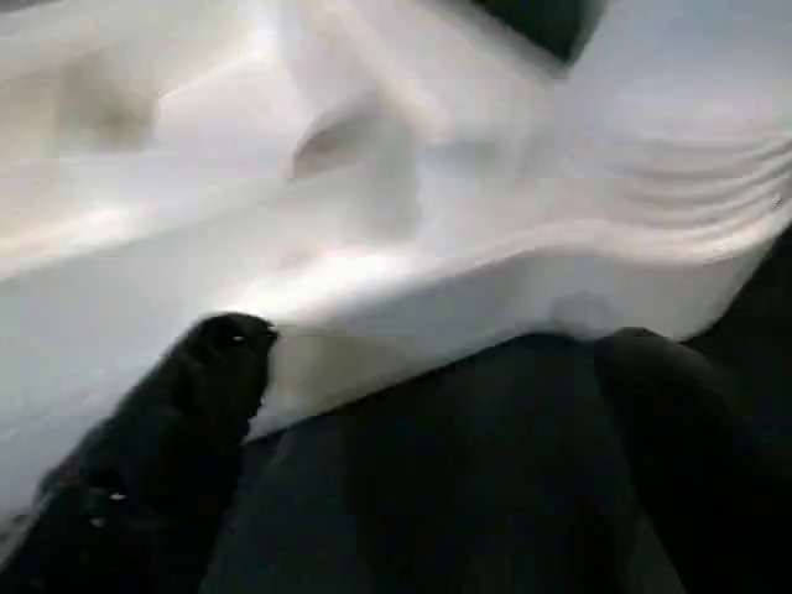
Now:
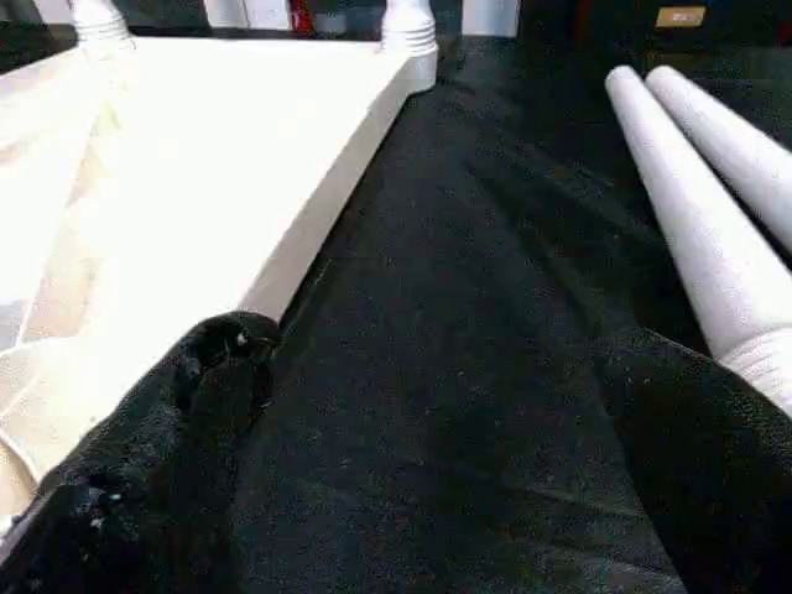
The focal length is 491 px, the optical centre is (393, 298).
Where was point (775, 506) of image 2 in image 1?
on the gripper
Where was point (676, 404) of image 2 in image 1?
on the gripper
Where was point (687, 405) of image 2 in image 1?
on the gripper
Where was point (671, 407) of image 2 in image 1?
on the gripper
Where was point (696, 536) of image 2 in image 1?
on the gripper
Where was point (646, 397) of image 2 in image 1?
on the gripper
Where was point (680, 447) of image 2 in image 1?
on the gripper
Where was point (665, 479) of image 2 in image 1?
on the gripper
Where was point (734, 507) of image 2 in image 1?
on the gripper
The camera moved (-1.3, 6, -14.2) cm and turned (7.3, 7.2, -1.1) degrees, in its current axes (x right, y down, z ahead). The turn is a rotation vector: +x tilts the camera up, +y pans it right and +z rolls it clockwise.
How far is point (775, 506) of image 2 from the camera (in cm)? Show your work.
Match in image 1: it moves with the camera, so can't triangulate
Depth by eye ≈ 5.5 cm
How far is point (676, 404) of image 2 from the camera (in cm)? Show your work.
Match in image 1: it moves with the camera, so can't triangulate
Depth by eye ≈ 7.0 cm
